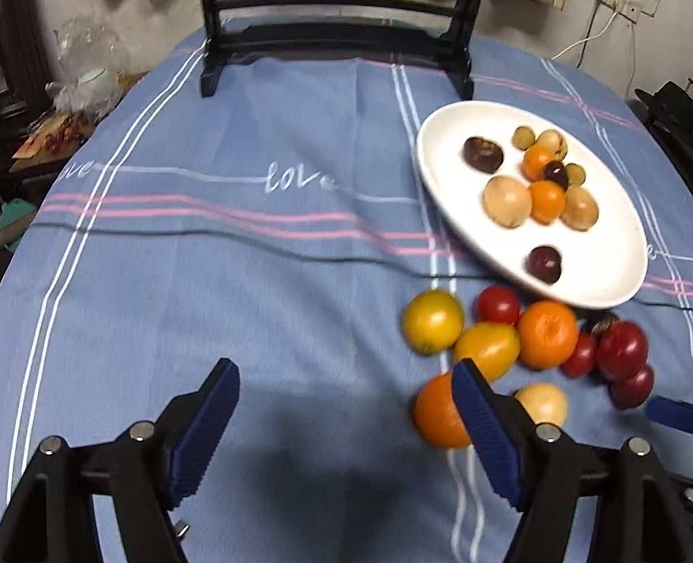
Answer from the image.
> Tell me the distance from the viewpoint to the spot at pixel (392, 303). (in cm)
Approximately 22.8 centimetres.
> Tell me the distance from the viewpoint to the spot at pixel (188, 309). (in cm)
Approximately 21.2 centimetres.
> Tell me the distance from the viewpoint to the spot at pixel (126, 526). (in cm)
Approximately 4.1 centimetres.
> Tell me the distance from the viewpoint to the spot at pixel (530, 23). (in cm)
Approximately 77.3 centimetres.
